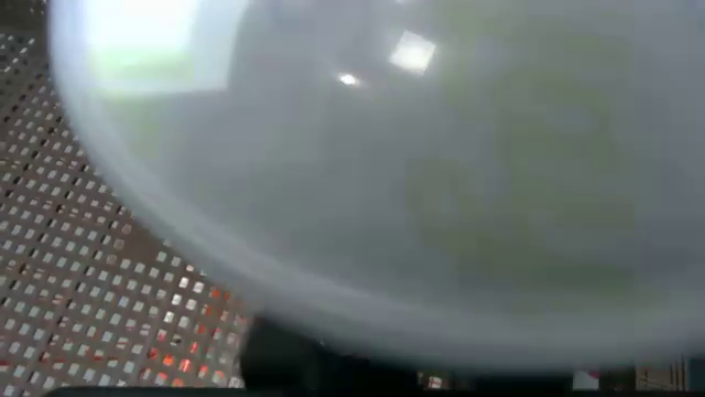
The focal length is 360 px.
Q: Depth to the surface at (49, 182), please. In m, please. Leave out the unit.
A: 0.267
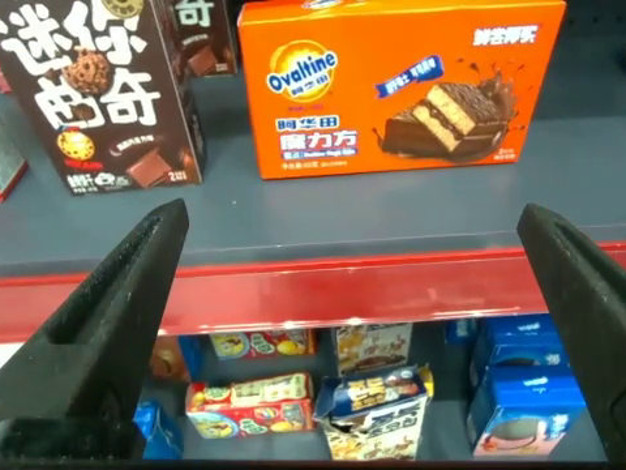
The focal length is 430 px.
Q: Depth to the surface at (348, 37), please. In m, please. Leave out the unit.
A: 0.228
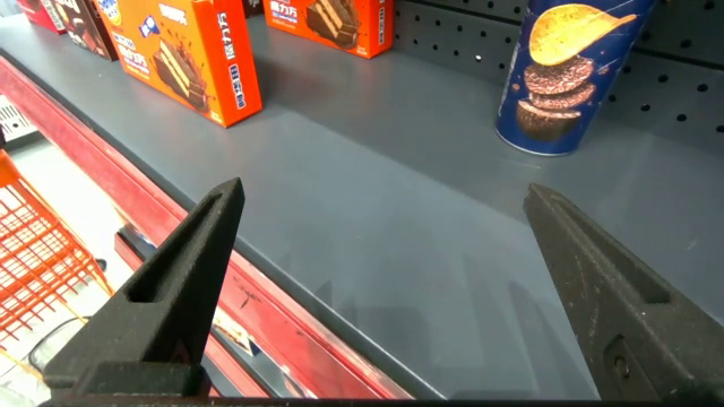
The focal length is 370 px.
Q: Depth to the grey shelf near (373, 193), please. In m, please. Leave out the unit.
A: 0.274
